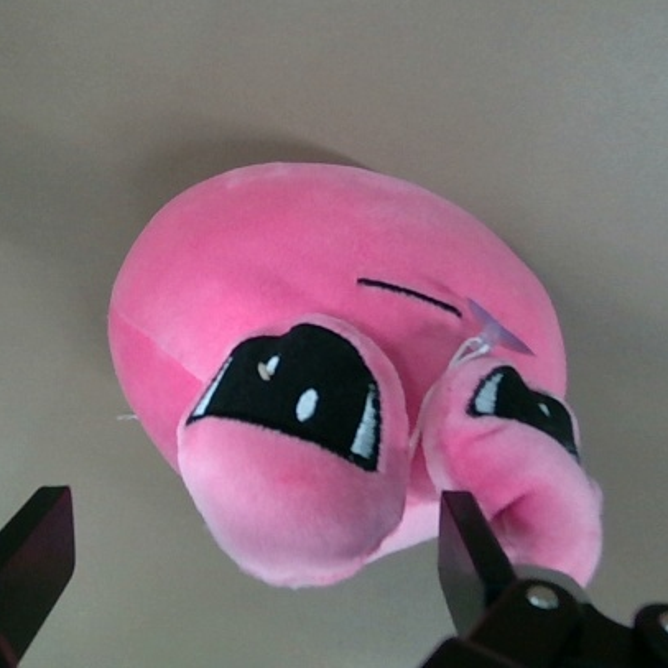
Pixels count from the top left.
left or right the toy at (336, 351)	Right.
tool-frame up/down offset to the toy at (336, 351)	4.1 cm up.
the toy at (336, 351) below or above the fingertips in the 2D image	Above.
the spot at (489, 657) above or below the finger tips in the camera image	Below.
